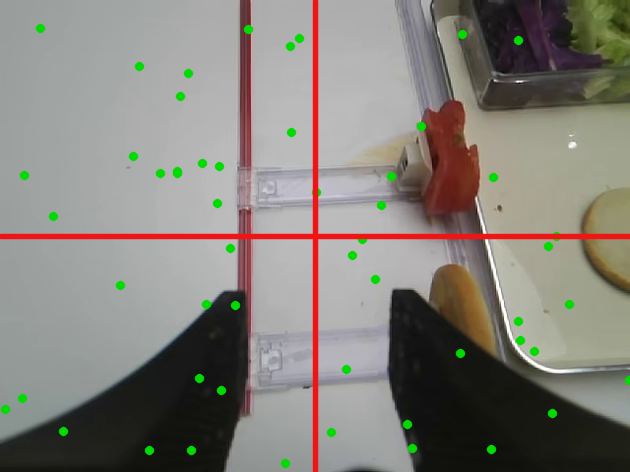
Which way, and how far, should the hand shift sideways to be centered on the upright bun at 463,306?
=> 8.3 cm right
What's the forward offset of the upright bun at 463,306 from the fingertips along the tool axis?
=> 13.2 cm
